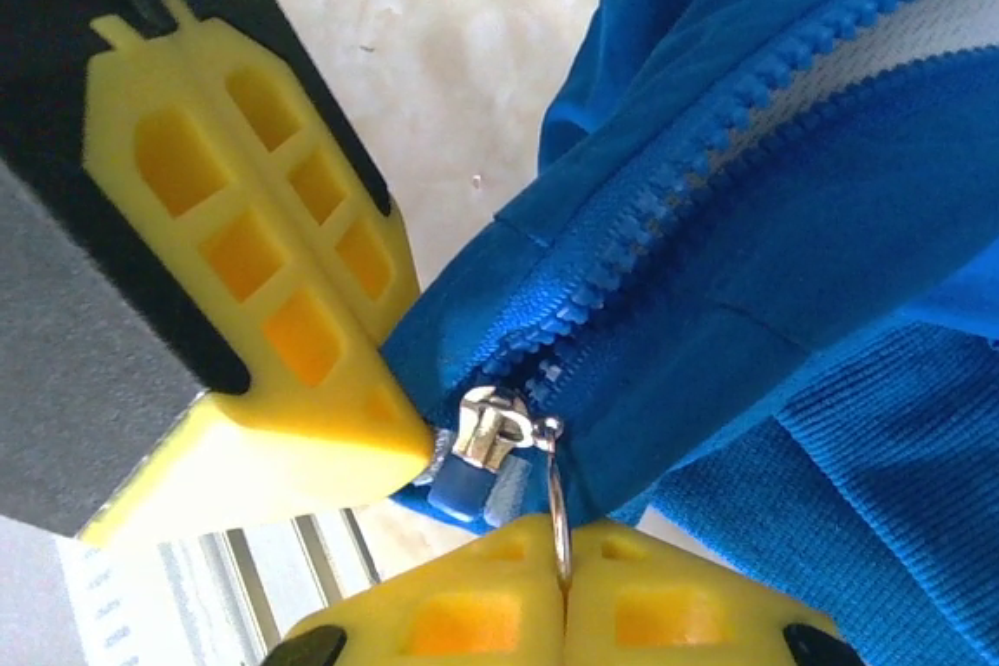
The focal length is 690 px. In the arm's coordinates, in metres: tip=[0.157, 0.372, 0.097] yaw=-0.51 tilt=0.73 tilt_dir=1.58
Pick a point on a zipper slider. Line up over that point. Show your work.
Zipper slider: at (498, 425)
Where the gripper would land: (683, 492)
Offset right in the image ≈ -0.008 m
Offset up in the image ≈ 0.017 m
Image right, in the arm's axes = (cos(yaw), sin(yaw)) = (cos(-0.51), sin(-0.51)) = (0.873, -0.488)
Image up, in the arm's axes = (-sin(yaw), cos(yaw)) = (0.488, 0.873)
Move = offset right × image right + offset up × image up = -0.008 × (0.873, -0.488) + 0.017 × (0.488, 0.873) = (0.001, 0.019) m
Target = tip + move = (0.157, 0.372) + (0.001, 0.019) = (0.158, 0.391) m
Distance to move = √(0.001² + 0.019²) = 0.019 m
Already lined up (within 0.02 m)? 0.019 < 0.02, so yes
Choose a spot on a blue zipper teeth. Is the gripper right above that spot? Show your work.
Blue zipper teeth: at (680, 184)
Where the gripper would land: (683, 492)
Offset right in the image ≈ 0.019 m
Offset up in the image ≈ 0.051 m
Image right, in the arm's axes = (cos(yaw), sin(yaw)) = (cos(-0.51), sin(-0.51)) = (0.873, -0.488)
Image up, in the arm's axes = (-sin(yaw), cos(yaw)) = (0.488, 0.873)
Move = offset right × image right + offset up × image up = 0.019 × (0.873, -0.488) + 0.051 × (0.488, 0.873) = (0.041, 0.035) m
Target = tip + move = (0.157, 0.372) + (0.041, 0.035) = (0.198, 0.407) m
Distance to move = √(0.041² + 0.035²) = 0.054 m
Lined up (within 0.02 m)? 0.054 ≥ 0.02, so no
